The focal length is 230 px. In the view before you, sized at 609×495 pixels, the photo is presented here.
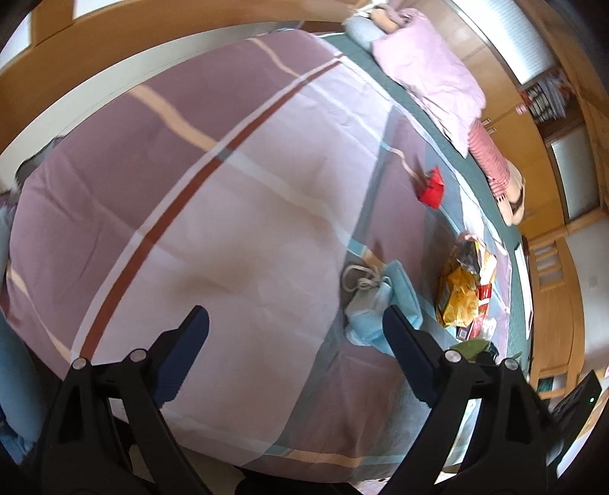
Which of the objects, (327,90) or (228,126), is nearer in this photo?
(228,126)

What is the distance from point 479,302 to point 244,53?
1.618 ft

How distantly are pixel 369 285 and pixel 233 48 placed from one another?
336mm

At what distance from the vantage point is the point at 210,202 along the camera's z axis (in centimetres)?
17.0

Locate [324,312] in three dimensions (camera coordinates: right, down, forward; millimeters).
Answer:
(24, 57, 190)

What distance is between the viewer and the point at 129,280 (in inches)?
4.93

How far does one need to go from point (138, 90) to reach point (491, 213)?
102.9 centimetres

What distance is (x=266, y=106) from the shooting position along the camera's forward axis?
23.2cm

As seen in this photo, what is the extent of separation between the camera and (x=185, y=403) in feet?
0.387

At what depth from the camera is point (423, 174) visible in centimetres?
37.7

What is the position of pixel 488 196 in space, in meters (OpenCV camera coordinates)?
(0.823, -0.205, 0.724)

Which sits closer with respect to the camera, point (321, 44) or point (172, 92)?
point (172, 92)

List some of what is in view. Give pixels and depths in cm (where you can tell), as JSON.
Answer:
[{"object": "white cord", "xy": [360, 276]}, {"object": "pink pillow", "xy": [429, 76], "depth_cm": 50.3}]

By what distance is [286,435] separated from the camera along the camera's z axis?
141 mm

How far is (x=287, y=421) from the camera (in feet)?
0.476

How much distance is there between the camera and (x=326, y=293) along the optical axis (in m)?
0.196

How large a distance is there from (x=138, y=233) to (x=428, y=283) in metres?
0.332

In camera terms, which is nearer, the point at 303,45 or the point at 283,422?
the point at 283,422
